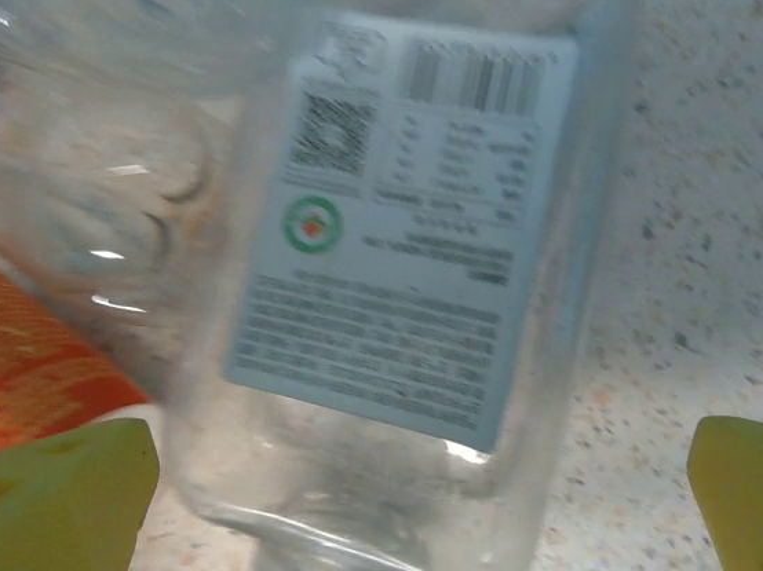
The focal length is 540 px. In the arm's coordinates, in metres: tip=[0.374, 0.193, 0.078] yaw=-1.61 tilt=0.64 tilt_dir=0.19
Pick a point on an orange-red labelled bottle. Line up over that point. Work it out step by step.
Orange-red labelled bottle: pixel (25, 366)
Where the gripper would land: (431, 431)
Gap right in the picture ≈ -0.101 m
Gap up in the picture ≈ 0.012 m
Picture right, in the arm's axes = (cos(yaw), sin(yaw)) = (cos(-1.61), sin(-1.61)) = (-0.039, -0.999)
Picture up, in the arm's axes = (-sin(yaw), cos(yaw)) = (0.999, -0.039)
Move = gap right × picture right + gap up × picture up = -0.101 × (-0.039, -0.999) + 0.012 × (0.999, -0.039) = (0.016, 0.100) m
New position = tip + move = (0.374, 0.193) + (0.016, 0.100) = (0.390, 0.293) m
Distance to move = √(0.016² + 0.100²) = 0.101 m
Lined up already (within 0.02 m)? 0.101 ≥ 0.02, so no
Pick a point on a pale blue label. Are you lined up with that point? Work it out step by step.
Pale blue label: pixel (411, 215)
Where the gripper would land: (431, 431)
Gap right in the picture ≈ -0.004 m
Gap up in the picture ≈ 0.044 m
Picture right, in the arm's axes = (cos(yaw), sin(yaw)) = (cos(-1.61), sin(-1.61)) = (-0.039, -0.999)
Picture up, in the arm's axes = (-sin(yaw), cos(yaw)) = (0.999, -0.039)
Move = gap right × picture right + gap up × picture up = -0.004 × (-0.039, -0.999) + 0.044 × (0.999, -0.039) = (0.044, 0.002) m
New position = tip + move = (0.374, 0.193) + (0.044, 0.002) = (0.418, 0.195) m
Distance to move = √(0.044² + 0.002²) = 0.044 m
Lined up (within 0.02 m)? 0.044 ≥ 0.02, so no
